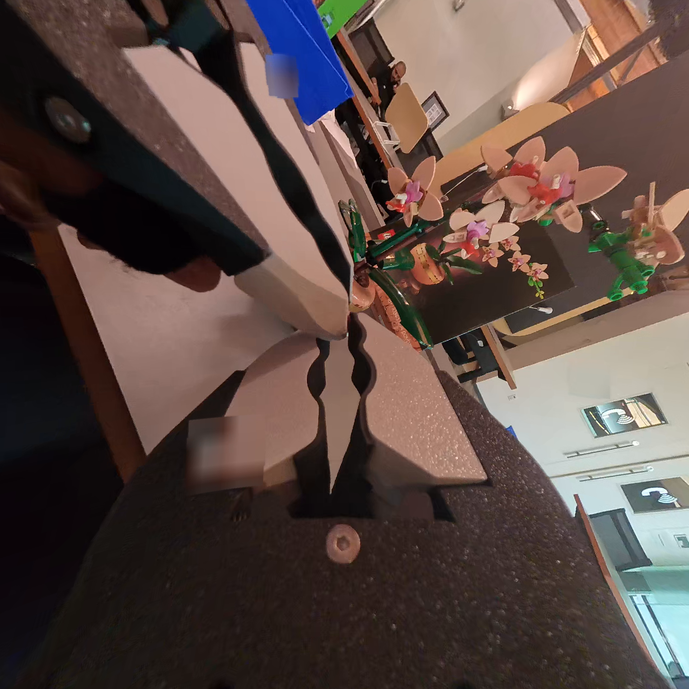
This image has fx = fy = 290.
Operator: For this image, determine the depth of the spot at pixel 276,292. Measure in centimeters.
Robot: About 8.3 centimeters.
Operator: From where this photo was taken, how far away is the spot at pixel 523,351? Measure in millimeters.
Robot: The spot at pixel 523,351 sits about 4935 millimeters away.
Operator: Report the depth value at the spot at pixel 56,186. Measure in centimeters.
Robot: Depth: 6.4 centimeters.
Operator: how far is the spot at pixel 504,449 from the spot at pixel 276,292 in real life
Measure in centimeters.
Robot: Approximately 7.2 centimeters.
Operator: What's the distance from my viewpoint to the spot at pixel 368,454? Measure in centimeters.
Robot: It's roughly 7.2 centimeters from the lens.
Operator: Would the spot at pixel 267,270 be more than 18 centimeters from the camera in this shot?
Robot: No.
